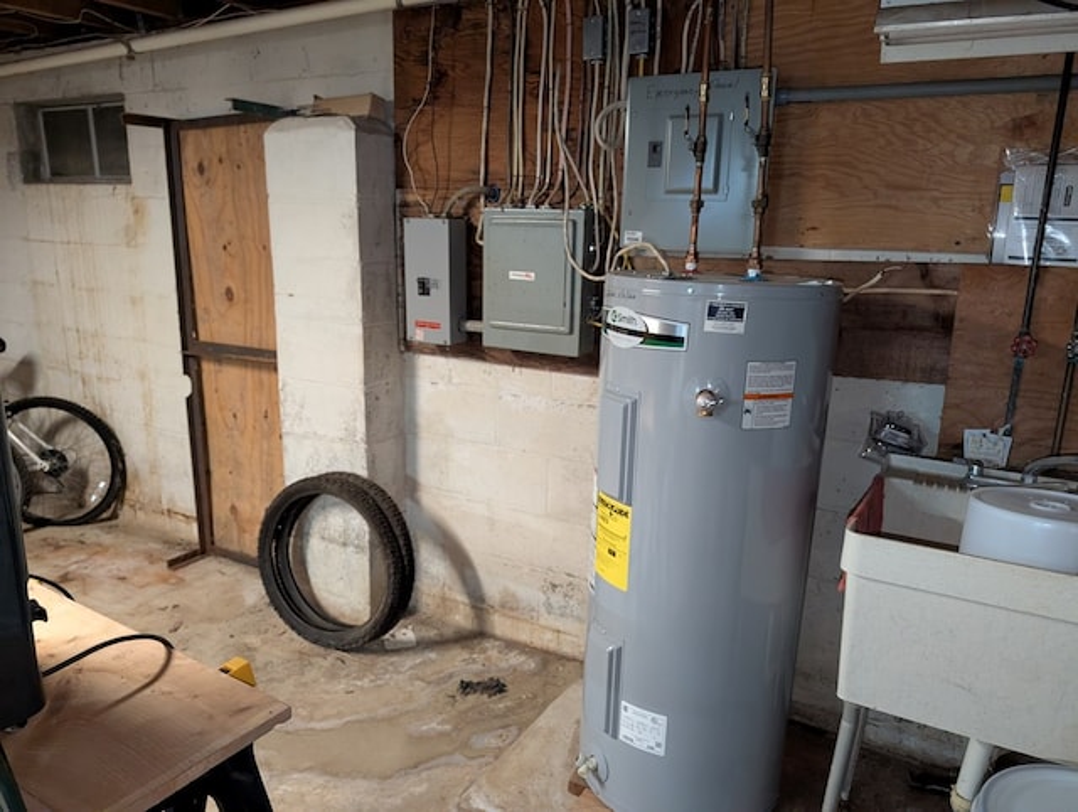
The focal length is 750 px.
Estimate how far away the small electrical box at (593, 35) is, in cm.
212.7
